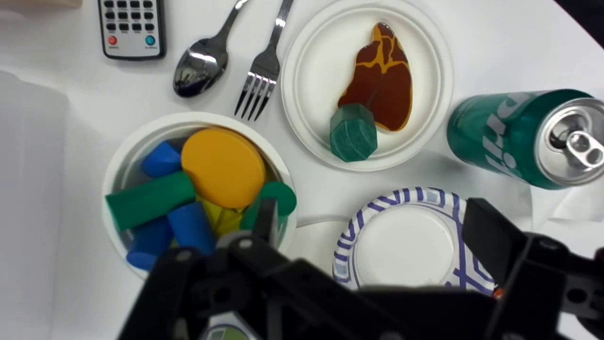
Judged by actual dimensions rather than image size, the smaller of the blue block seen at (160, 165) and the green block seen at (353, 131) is the blue block.
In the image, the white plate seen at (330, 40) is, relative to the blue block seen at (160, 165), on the right.
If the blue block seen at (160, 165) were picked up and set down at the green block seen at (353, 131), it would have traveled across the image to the right.
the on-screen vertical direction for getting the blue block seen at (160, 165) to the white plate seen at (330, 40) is up
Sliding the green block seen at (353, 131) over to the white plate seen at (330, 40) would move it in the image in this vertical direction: up.
